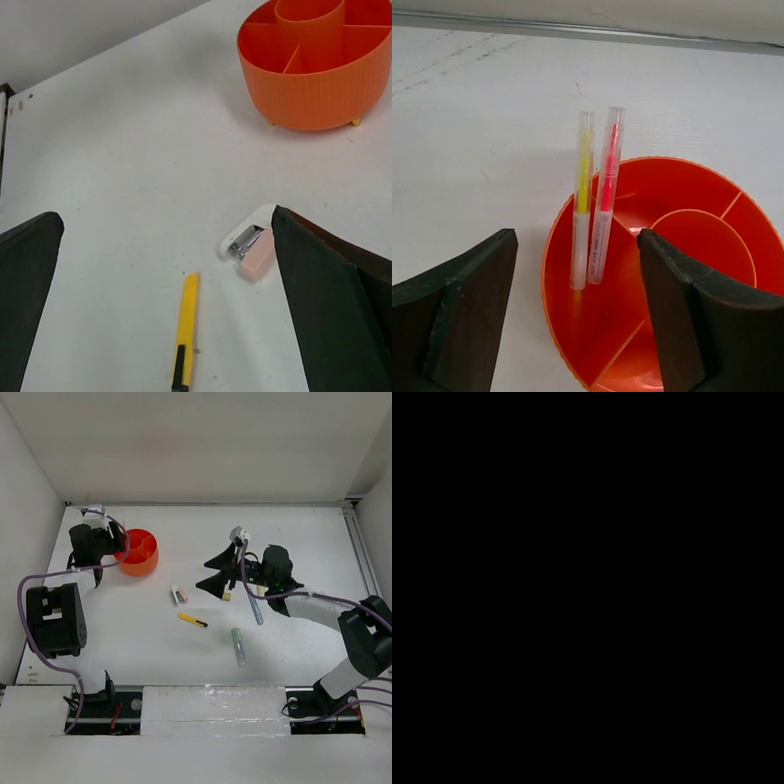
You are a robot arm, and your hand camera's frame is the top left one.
Input: Estimate depth: the cup at (317, 47).
A: 1.435 metres
B: 0.342 metres
C: 0.700 metres
D: 0.167 metres
Output: B: 0.342 metres
Input: Does the cup at (317, 47) lie on the left-hand or right-hand side of the gripper?
A: left
B: right
Output: B: right
Input: Distance from the jaw tips to the yellow-black pen at (185, 341) along the approach axis, in m?
Output: 0.006 metres
Input: is the yellow-black pen at (185, 341) on the gripper's right side
A: Yes
B: No
Output: A: Yes
